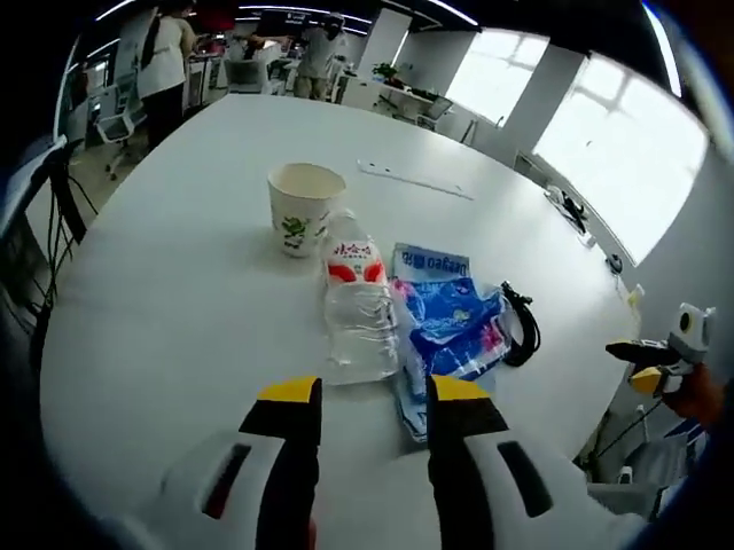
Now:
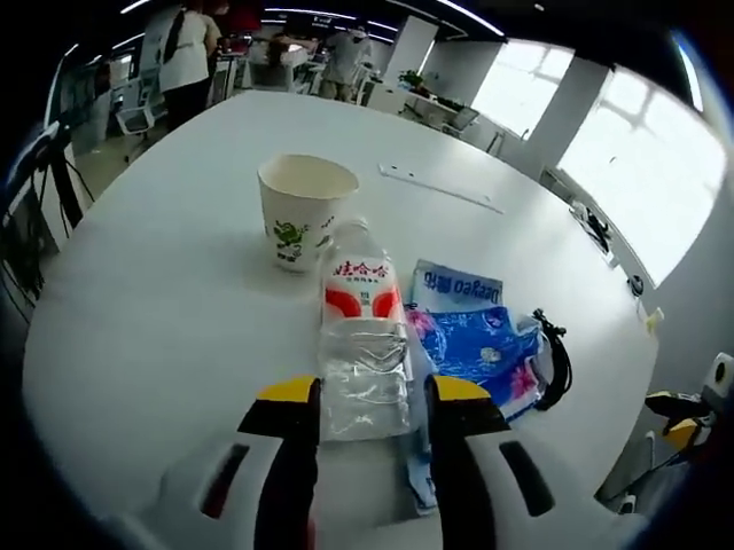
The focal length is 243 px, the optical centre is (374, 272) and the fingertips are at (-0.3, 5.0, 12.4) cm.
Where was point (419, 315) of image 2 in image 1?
[401, 284]
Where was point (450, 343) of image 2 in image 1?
[427, 306]
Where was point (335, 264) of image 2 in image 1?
[332, 247]
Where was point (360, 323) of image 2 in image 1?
[355, 287]
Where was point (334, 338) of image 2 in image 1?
[334, 304]
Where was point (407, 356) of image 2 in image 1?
[392, 310]
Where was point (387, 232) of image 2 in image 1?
[370, 220]
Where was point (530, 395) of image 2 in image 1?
[499, 349]
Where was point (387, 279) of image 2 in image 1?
[372, 256]
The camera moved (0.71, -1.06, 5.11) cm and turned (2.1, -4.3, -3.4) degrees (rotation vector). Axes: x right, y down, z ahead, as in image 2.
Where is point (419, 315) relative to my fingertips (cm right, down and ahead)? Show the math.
Match in image 1: (401, 284)
Lens distortion: small
Without the rotation = (401, 284) rotated by (-2.1, 4.3, 3.4) degrees = (419, 295)
Shift in y = 295 - 315 = -20 px
Pixels from centre = 295 - 272 = 23 px
Depth = (focal length * move down - pixels from centre * move ahead) / shift = (243 * (-1.06) - 23 * 5.11) / (-20) = (-257.58 - 117.53) / (-20) = -375.11 / (-20) = 18.8 cm
Right of the camera = (x - centre x) * depth / focal length = (419 - 374) * 18.8 / 243 = 3.5 cm
Down from the camera = (y - centre y) * depth / focal length = (315 - 272) * 18.8 / 243 = 3.3 cm
Offset = (right, down, depth) - fingertips = (3.5, 3.3, 18.8) - (-0.3, 5.0, 12.4) = (3.8, -1.7, 6.4) cm
Is that point where the fingertips would close? no
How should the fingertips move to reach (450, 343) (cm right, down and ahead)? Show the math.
Match in image 1: (427, 306)
Lens distortion: too large to triangulate
Estimated depth ~ 17.3 cm
Right of the camera ~ 5.7 cm
Down from the camera ~ 5.4 cm
Offset = (right, down, depth) - fingertips = (5.7, 5.4, 17.3) - (-0.3, 5.0, 12.4) = (6.0, 0.4, 4.9) cm
Is that point where the fingertips would close? no
